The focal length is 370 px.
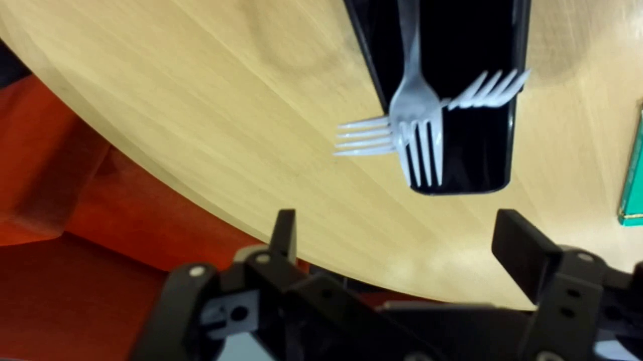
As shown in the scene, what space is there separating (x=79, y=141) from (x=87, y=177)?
0.07m

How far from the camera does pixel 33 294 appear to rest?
1086 millimetres

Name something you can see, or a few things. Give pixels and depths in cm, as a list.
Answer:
- white fork [415,101]: 17.3 cm

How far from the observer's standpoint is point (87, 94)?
0.38m

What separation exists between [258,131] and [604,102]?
1.048 feet

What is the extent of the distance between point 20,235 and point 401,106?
677mm

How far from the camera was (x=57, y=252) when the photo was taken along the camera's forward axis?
1.15 metres

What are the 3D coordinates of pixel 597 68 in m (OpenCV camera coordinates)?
(0.208, -0.086, 0.280)

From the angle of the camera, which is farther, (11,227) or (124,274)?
(124,274)

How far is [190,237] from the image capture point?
1.06m

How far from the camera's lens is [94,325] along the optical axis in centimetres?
121.6

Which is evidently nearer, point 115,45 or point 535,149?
point 115,45

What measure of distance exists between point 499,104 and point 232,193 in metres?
0.43

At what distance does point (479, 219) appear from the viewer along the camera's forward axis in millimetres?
517

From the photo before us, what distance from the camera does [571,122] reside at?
1.090 ft

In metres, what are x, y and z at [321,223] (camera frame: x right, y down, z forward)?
(-0.003, 0.069, 0.601)

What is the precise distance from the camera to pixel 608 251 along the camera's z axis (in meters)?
0.56
